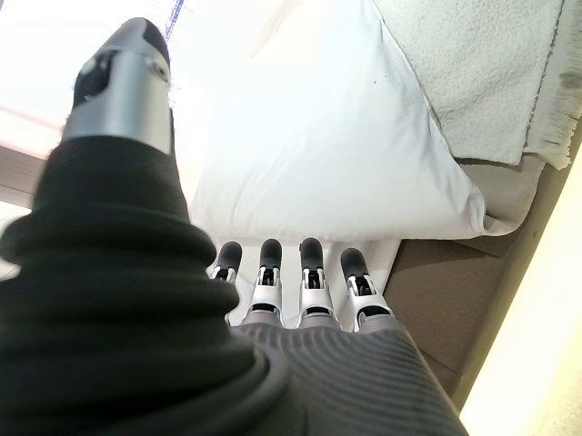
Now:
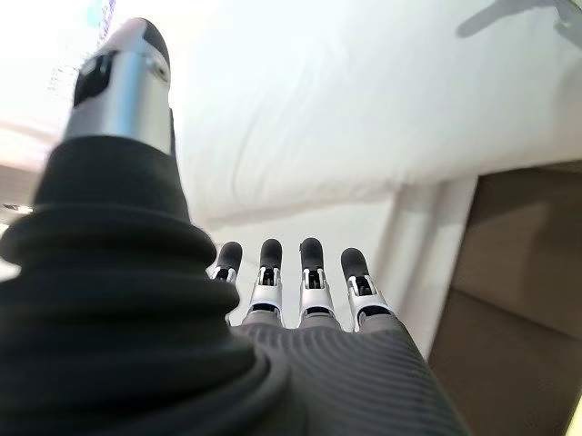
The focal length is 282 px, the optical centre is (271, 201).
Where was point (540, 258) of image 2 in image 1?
[435, 306]
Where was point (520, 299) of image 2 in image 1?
[418, 335]
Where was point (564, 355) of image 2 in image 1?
[439, 383]
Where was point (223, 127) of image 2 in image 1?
[230, 171]
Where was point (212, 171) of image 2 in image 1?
[219, 204]
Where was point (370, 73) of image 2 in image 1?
[322, 155]
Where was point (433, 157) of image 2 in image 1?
[352, 223]
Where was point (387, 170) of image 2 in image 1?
[325, 227]
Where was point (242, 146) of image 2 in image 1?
[240, 189]
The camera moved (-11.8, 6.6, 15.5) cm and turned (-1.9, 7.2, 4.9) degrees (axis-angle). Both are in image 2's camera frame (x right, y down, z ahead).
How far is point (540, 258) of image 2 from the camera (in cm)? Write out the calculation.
In image 1: (435, 306)
Lens distortion: too large to triangulate
Depth ≈ 37.5 cm
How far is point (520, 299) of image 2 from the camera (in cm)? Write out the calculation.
In image 1: (418, 335)
Lens distortion: too large to triangulate
Depth ≈ 37.8 cm
